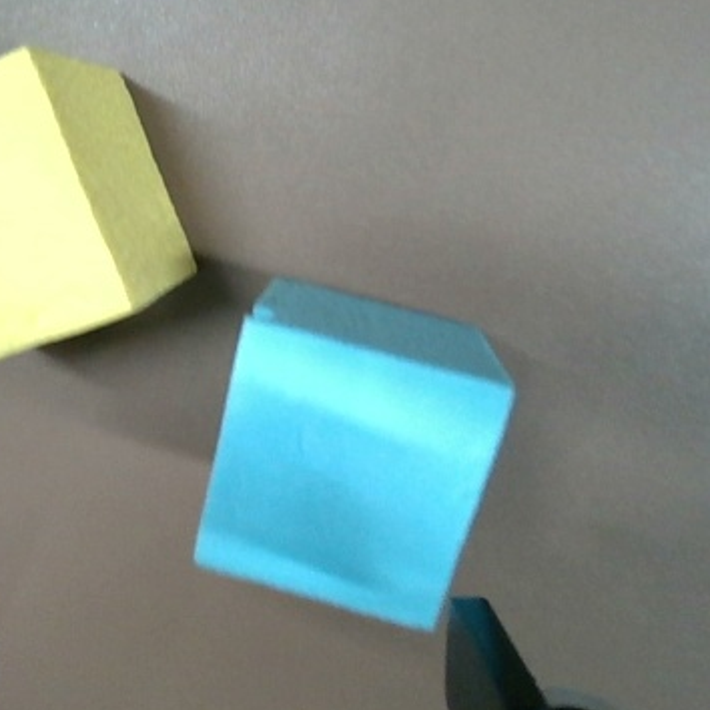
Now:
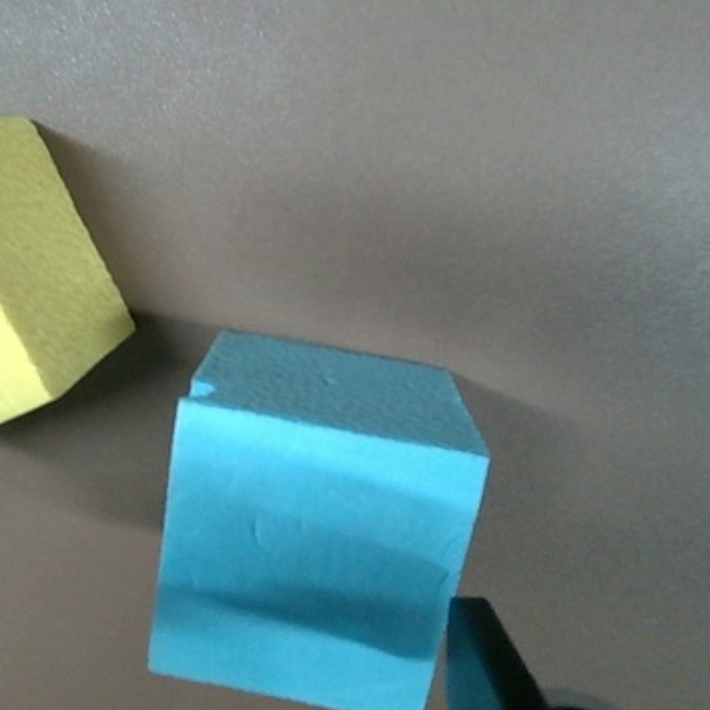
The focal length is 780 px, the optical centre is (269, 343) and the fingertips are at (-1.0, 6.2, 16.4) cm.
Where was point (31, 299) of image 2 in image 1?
[119, 224]
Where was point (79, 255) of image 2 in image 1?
[155, 197]
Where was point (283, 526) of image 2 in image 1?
[327, 438]
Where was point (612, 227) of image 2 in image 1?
[639, 207]
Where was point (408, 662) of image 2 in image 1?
[426, 572]
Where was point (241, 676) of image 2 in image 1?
[276, 573]
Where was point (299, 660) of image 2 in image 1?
[330, 563]
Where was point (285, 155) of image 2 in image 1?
[347, 121]
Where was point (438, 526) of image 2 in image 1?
[464, 447]
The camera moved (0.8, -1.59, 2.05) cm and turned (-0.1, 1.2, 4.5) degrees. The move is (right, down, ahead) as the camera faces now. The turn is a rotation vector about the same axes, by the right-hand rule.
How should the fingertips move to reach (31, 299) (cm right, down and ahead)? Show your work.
Same point in image 1: (119, 224)
Lens distortion: small
Without the rotation = (119, 224) rotated by (0.1, -1.2, -4.5) degrees = (93, 235)
Disparity in y = 235 - 299 = -64 px
Pixels from centre = 235 - 343 = -108 px
Depth = (focal length * move down - pixels from centre * move ahead) / disparity = (780 * (-1.59) - (-108) * 2.05) / (-64) = (-1240.2 - (-221.4)) / (-64) = -1018.8 / (-64) = 15.9 cm
Right of the camera = (x - centre x) * depth / focal length = (31 - 269) * 15.9 / 780 = -4.9 cm
Down from the camera = (y - centre y) * depth / focal length = (299 - 343) * 15.9 / 780 = -0.9 cm
From the fingertips = (right, down, depth) - fingertips = (-4.9, -0.9, 15.9) - (-1.0, 6.2, 16.4) = (-3.9, -7.1, -0.5) cm
Would closing now pinch that exact spot? no
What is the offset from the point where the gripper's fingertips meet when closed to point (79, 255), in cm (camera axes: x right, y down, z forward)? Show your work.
Same point in image 1: (155, 197)
Lens distortion: small
Without the rotation = (155, 197) rotated by (0.1, -1.2, -4.5) degrees = (127, 205)
Disparity in y = 205 - 255 = -50 px
Pixels from centre = 205 - 343 = -138 px
Depth = (focal length * move down - pixels from centre * move ahead) / disparity = (780 * (-1.59) - (-138) * 2.05) / (-50) = (-1240.2 - (-282.9)) / (-50) = -957.3 / (-50) = 19.1 cm
Right of the camera = (x - centre x) * depth / focal length = (79 - 269) * 19.1 / 780 = -4.7 cm
Down from the camera = (y - centre y) * depth / focal length = (255 - 343) * 19.1 / 780 = -2.2 cm
From the fingertips = (right, down, depth) - fingertips = (-4.7, -2.2, 19.1) - (-1.0, 6.2, 16.4) = (-3.7, -8.4, 2.7) cm
Would closing now pinch that exact spot? no
